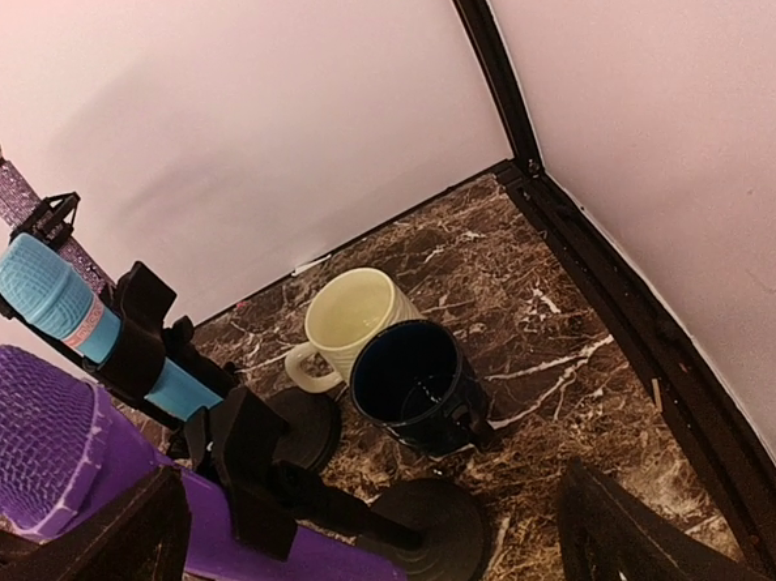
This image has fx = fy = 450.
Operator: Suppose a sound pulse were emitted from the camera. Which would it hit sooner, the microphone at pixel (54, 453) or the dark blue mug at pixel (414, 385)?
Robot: the microphone
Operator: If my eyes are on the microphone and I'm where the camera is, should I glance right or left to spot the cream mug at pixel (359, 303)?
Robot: right
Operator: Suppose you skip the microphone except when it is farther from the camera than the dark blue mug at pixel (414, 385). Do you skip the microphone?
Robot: yes
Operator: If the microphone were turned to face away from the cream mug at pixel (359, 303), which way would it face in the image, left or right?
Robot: left
